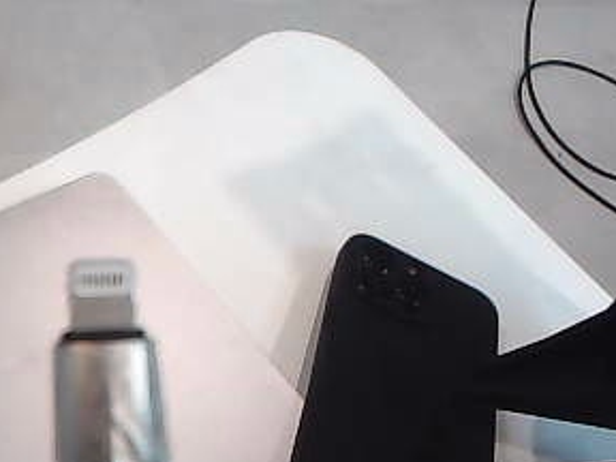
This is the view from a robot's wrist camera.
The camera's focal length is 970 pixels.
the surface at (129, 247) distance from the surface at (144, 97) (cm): 109
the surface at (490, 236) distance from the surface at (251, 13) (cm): 122
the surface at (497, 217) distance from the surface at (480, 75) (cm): 129
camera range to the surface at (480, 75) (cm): 176
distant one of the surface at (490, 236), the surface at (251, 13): surface at (251, 13)
